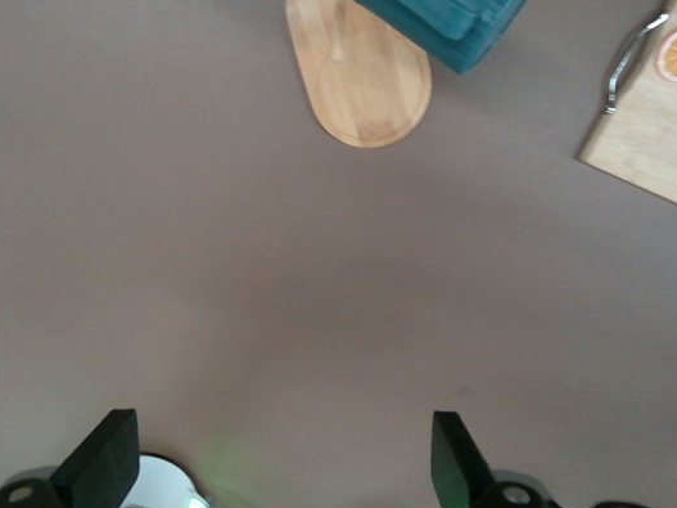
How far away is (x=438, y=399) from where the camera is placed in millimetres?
731

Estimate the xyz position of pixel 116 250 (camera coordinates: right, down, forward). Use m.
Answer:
(-0.281, -0.005, 0.616)

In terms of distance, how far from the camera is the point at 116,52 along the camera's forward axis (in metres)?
0.539

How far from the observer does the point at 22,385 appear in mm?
672

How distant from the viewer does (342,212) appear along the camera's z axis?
0.622 metres

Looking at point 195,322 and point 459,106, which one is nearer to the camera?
point 459,106

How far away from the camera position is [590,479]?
0.807m

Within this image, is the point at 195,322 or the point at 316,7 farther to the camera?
the point at 195,322

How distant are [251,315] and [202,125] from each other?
0.252 metres

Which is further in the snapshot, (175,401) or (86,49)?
(175,401)

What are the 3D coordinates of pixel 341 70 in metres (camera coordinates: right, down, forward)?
(0.003, -0.205, 0.556)

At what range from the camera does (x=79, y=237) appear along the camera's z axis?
606mm

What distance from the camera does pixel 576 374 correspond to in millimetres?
734

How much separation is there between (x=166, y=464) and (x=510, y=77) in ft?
2.317

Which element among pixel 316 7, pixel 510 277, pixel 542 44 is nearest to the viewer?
pixel 316 7

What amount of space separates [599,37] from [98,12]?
559mm

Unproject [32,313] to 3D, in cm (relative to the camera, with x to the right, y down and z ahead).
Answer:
(-40.4, 7.8, 63.6)

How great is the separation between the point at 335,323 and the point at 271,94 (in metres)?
0.306

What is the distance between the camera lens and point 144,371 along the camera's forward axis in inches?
26.72

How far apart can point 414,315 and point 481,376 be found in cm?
14.3

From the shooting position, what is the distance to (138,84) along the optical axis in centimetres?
55.1

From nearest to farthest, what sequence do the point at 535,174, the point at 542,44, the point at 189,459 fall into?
the point at 542,44, the point at 535,174, the point at 189,459

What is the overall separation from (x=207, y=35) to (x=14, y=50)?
8.41 inches
